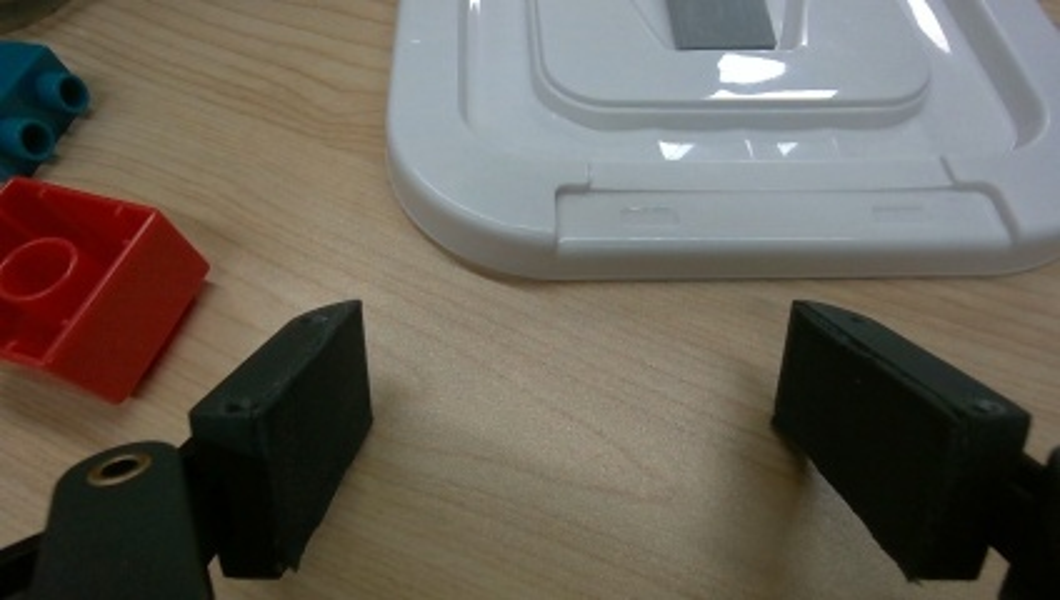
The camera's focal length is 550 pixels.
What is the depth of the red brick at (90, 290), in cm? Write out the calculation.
True size ≈ 3.3 cm
Edge pixels: (70, 382), (111, 199)
Size in the image = √((111 - 70)² + (382 - 199)²) = 188 px
Depth = focal length × true size / size in the image = 550 × 3.3 / 188 = 9.7 cm
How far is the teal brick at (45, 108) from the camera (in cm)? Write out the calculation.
True size ≈ 2.8 cm
Edge pixels: (45, 48), (45, 161)
Size in the image = 161 - 48 = 113 px
Depth = focal length × true size / size in the image = 550 × 2.8 / 113 = 13.6 cm
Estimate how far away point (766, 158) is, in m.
0.126
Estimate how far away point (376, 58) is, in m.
0.151
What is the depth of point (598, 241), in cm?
10.9
